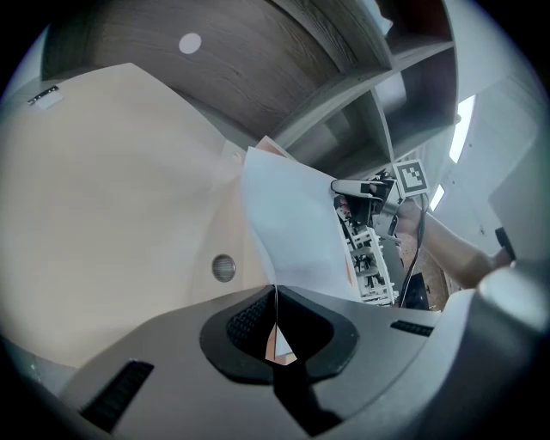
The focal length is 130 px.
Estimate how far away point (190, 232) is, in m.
0.113
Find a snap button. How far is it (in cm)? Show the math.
Location: (223, 268)
Edges: (223, 254), (223, 282)
Size in pixels = 282 - 254 = 28 px
True size ≈ 2.8 cm
Depth = focal length * true size / size in pixels = 130 * 2.8 / 28 = 13.0 cm
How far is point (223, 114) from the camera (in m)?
0.264
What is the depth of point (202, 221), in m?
0.127
